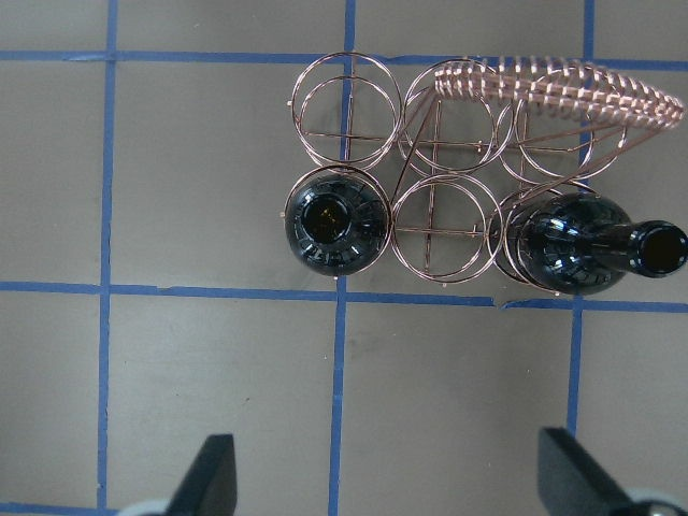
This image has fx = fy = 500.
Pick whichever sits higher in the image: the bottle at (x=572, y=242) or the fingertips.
the bottle at (x=572, y=242)

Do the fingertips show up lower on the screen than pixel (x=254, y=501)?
no

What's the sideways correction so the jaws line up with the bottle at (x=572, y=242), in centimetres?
right 13.3

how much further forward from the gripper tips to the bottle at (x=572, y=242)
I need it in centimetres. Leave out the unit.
16.5

